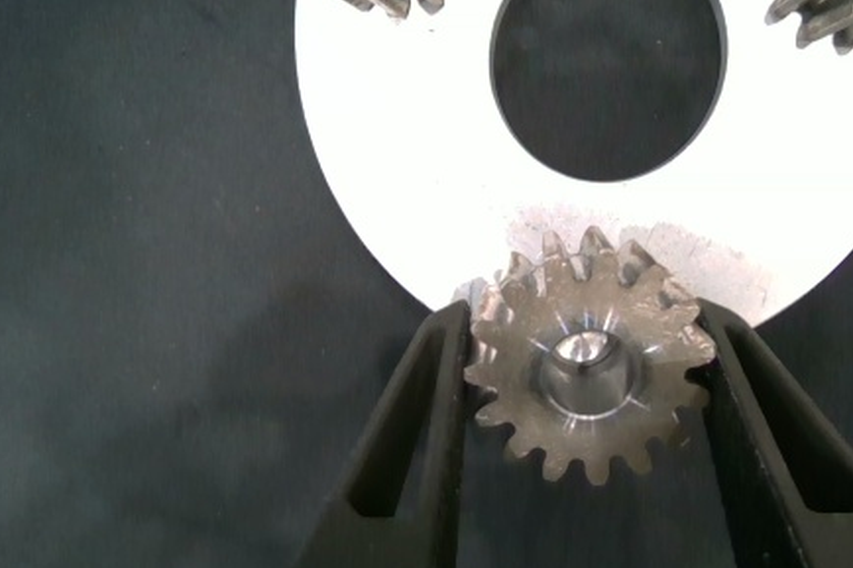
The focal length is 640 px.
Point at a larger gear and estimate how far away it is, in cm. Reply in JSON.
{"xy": [592, 340], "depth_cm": 10.4}
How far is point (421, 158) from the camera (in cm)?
14.5
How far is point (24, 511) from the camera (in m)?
0.198
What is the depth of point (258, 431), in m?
0.180
